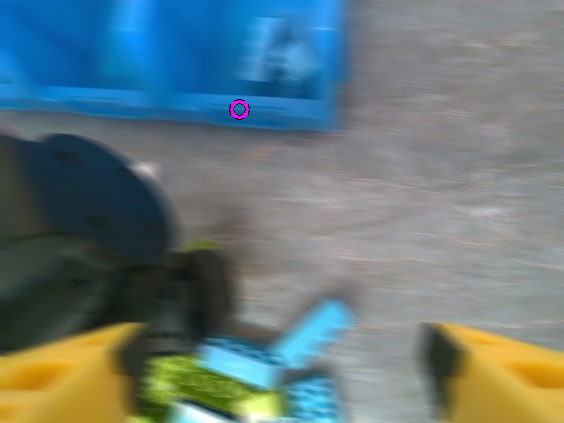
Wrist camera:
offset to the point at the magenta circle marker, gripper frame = left by 3.9 cm, up by 2.1 cm, forward by 22.6 cm
